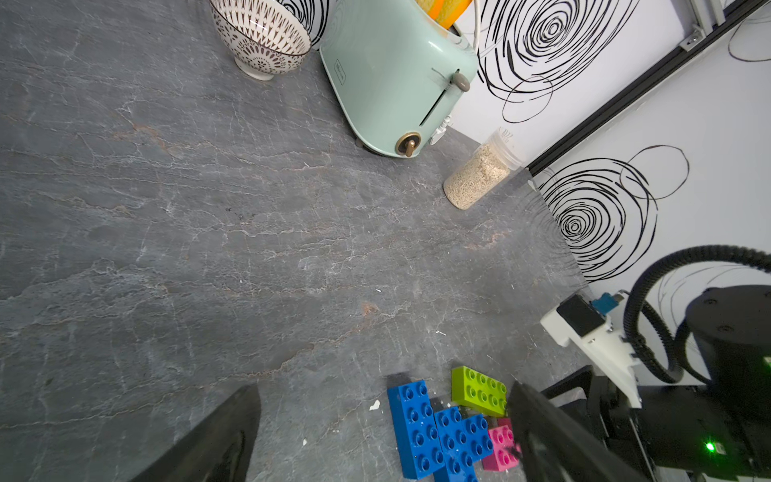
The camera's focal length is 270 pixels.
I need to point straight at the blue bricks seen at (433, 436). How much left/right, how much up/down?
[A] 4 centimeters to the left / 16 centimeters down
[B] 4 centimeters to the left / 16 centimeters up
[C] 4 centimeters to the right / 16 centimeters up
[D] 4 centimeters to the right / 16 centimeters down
[D] 4 centimeters to the right / 16 centimeters down
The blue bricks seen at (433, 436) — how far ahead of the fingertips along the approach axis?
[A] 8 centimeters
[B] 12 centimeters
[A] 8 centimeters
